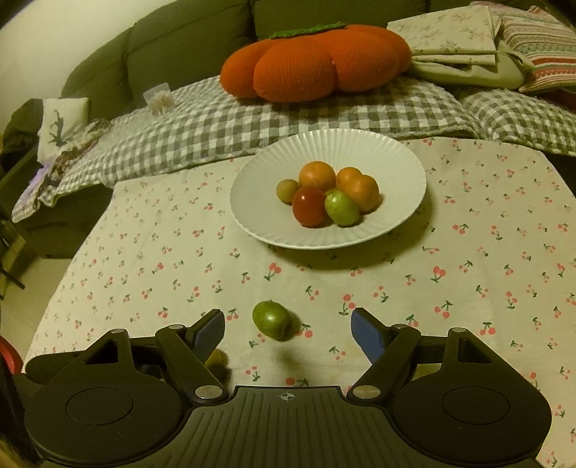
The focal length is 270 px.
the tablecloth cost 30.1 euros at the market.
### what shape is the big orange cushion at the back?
it's shaped like a pumpkin.

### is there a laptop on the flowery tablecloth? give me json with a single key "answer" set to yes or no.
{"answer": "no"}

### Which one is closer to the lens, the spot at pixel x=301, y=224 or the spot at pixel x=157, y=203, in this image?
The spot at pixel x=301, y=224.

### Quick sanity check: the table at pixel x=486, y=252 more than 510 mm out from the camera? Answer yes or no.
No.

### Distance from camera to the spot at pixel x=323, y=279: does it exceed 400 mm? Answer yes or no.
No.

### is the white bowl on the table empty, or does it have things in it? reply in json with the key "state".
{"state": "has things in it"}

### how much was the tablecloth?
30.1 euros

